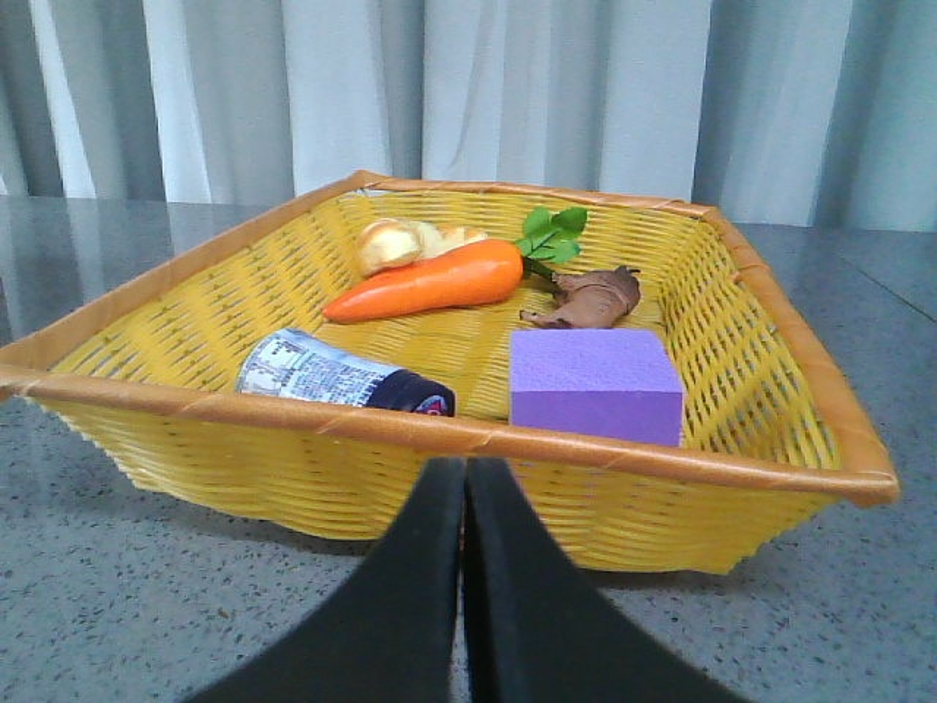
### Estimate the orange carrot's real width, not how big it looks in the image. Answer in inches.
Around 1.3 in

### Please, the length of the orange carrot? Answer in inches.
Around 4.6 in

